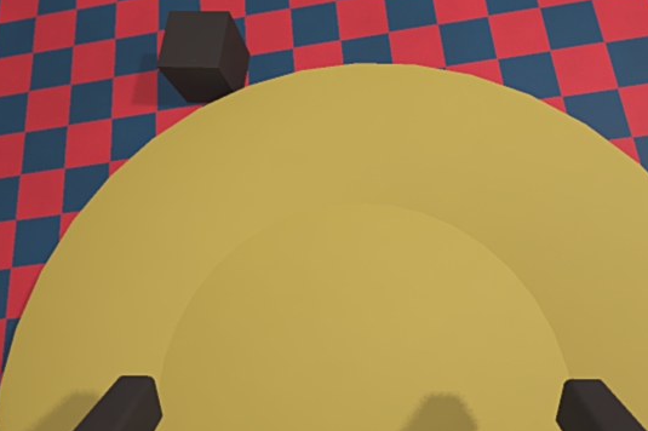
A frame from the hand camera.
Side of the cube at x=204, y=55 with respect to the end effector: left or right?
Left

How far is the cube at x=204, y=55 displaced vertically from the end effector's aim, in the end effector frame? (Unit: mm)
87mm up

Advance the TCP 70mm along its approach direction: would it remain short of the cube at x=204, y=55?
Yes

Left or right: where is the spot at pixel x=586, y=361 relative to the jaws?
Right

